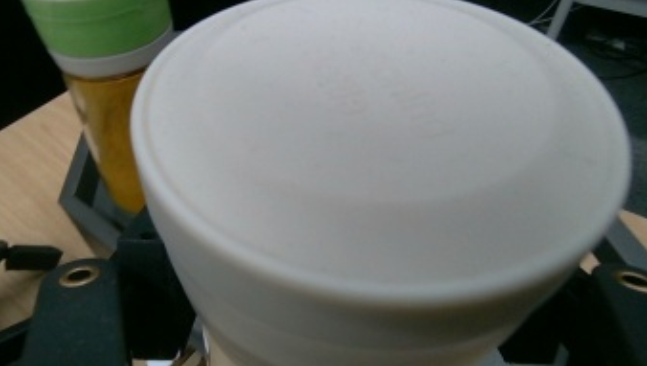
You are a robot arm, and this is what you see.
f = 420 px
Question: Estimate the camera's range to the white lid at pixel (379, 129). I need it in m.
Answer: 0.060 m

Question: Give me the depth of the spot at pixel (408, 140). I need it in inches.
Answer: 2.3 in

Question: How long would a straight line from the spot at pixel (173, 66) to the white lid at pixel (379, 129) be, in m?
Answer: 0.035 m

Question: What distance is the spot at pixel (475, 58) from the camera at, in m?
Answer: 0.070 m

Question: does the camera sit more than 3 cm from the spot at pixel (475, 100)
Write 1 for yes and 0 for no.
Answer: 1

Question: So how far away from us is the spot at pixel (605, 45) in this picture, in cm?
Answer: 168.9 cm

